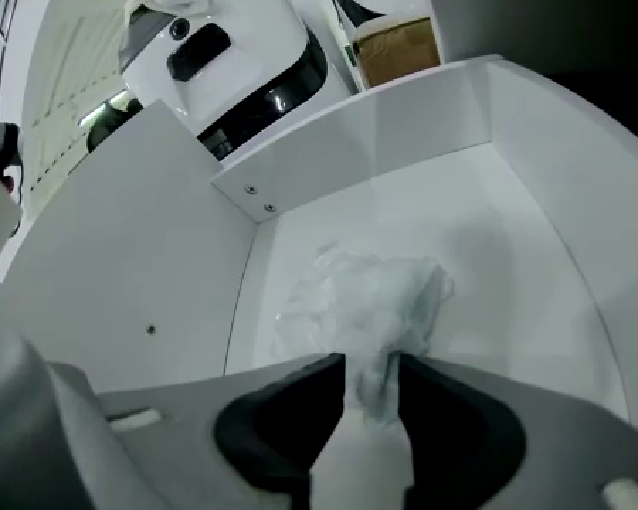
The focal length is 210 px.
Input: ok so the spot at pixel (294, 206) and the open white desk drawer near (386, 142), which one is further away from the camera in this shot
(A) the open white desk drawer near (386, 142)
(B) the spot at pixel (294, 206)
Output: B
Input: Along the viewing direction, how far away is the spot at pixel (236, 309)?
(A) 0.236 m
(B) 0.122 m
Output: A
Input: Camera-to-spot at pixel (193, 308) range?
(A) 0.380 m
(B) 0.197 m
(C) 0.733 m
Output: B
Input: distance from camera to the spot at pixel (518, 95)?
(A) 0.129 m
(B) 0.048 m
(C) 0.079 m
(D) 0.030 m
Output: C
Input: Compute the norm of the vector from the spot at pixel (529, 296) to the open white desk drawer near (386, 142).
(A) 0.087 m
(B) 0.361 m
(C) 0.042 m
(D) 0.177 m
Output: D
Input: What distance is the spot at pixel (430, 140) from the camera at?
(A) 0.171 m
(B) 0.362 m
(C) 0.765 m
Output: A
